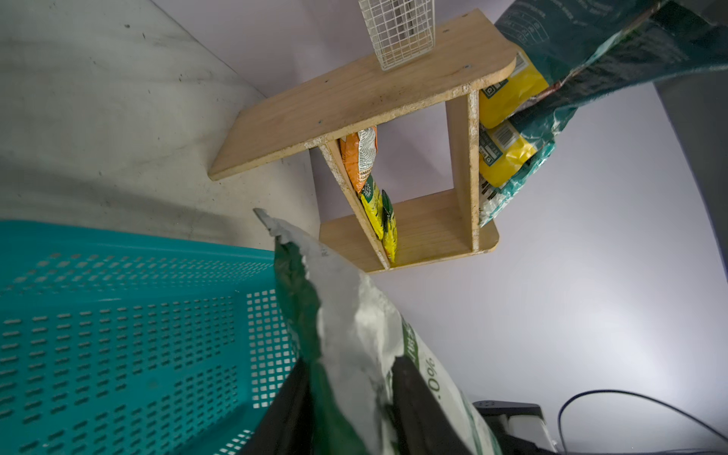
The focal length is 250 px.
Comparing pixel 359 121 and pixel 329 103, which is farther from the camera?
pixel 329 103

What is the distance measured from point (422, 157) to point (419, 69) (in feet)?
1.528

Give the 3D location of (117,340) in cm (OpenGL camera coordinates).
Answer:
(-25.3, -11.5, -26.9)

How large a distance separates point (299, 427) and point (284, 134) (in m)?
0.413

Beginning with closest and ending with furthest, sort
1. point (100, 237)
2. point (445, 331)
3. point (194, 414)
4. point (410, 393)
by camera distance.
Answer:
point (410, 393) < point (100, 237) < point (194, 414) < point (445, 331)

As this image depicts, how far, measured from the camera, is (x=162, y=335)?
311 millimetres

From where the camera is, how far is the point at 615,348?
632mm

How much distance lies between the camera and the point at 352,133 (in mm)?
372

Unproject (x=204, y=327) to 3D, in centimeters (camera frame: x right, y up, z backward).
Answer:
(-21.9, -13.9, -36.6)

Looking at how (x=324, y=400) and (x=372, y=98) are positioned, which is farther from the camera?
(x=372, y=98)

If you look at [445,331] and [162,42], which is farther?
[445,331]

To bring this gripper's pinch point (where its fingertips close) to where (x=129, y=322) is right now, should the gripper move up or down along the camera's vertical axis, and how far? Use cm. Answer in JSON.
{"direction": "down", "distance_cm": 5.1}

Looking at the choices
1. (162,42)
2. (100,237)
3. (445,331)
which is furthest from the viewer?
(445,331)

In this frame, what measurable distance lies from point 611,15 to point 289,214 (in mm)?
630

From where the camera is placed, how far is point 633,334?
0.622 metres

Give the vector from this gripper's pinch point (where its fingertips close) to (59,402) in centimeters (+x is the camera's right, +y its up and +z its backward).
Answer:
(-25.7, -9.4, -12.5)

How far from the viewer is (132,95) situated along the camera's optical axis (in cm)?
33.9

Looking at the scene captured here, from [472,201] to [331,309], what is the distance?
45.4cm

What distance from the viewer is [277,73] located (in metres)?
0.587

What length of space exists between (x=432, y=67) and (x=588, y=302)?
688 millimetres

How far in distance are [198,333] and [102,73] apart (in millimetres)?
328

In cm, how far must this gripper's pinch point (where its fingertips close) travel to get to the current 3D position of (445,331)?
75.8

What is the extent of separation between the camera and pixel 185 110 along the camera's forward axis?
0.417 meters

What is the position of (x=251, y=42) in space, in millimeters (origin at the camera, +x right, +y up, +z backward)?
(-206, 331, -498)

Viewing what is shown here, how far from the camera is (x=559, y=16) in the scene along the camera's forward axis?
331mm

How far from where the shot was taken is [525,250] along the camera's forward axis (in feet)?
2.309

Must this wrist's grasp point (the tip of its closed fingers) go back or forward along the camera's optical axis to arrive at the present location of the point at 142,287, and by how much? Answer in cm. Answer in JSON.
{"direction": "forward", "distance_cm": 19.1}
